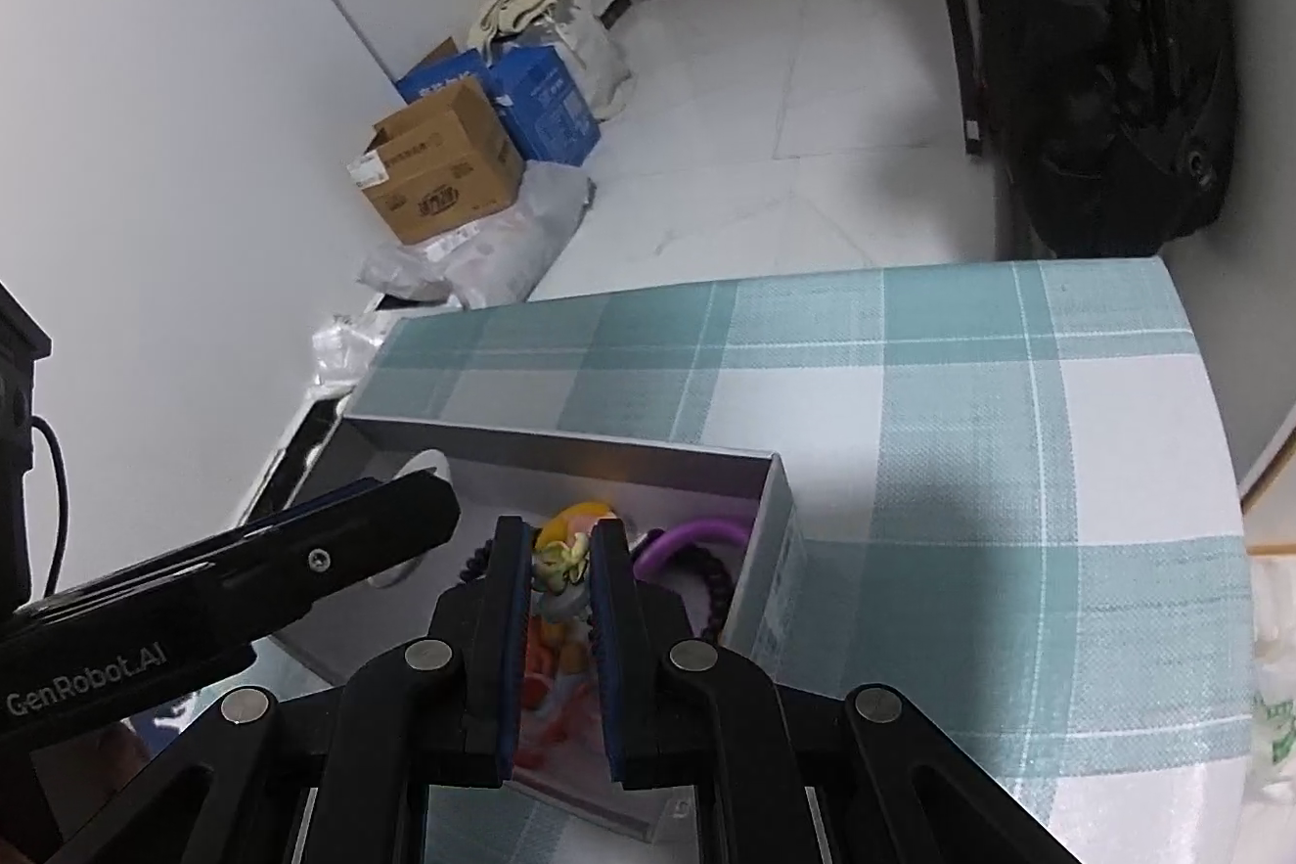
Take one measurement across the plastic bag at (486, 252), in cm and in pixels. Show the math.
Actual span ≈ 42.6 cm
Endpoints: (404, 299), (591, 194)
Apparent span = √((591 − 404)² + (299 − 194)²) = 214 px
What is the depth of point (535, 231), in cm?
108.3
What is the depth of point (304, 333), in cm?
107.9
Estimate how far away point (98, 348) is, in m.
0.749
